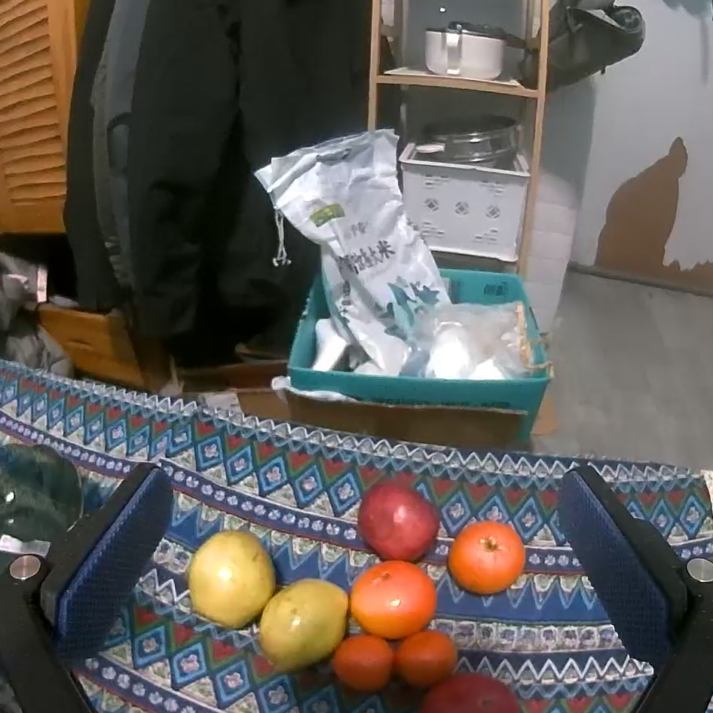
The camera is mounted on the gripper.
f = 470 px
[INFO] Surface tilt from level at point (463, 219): 90 degrees
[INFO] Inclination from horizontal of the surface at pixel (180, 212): 78 degrees
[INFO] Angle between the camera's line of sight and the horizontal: 39 degrees
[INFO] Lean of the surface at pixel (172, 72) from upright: 18 degrees
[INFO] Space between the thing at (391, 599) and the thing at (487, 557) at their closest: 3.0 cm
